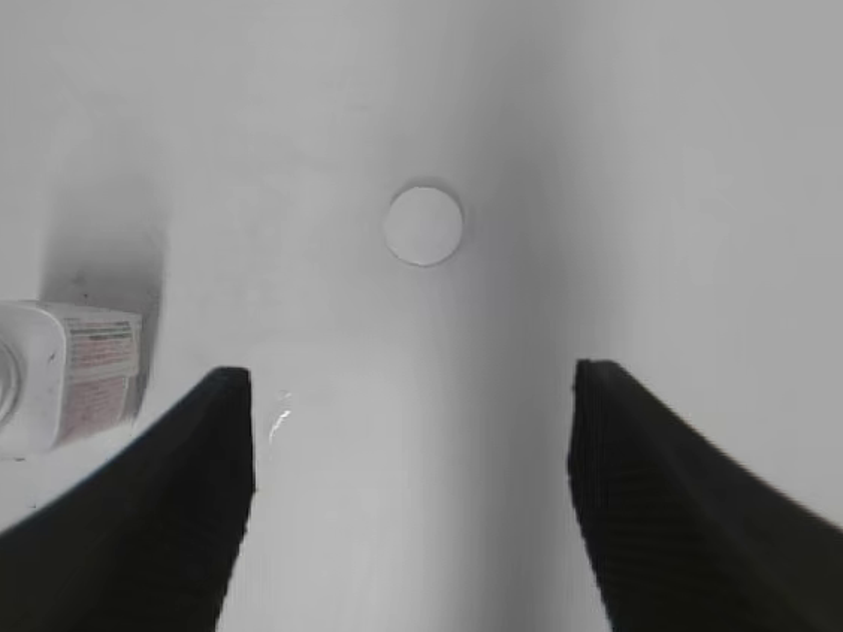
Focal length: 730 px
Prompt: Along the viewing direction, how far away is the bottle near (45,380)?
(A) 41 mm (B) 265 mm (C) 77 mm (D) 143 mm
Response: B

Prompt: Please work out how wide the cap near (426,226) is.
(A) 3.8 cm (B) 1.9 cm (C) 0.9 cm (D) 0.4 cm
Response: A

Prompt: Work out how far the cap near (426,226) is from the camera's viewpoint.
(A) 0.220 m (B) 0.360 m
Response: B

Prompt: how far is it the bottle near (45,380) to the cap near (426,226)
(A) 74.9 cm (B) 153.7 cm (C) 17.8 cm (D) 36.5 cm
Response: C

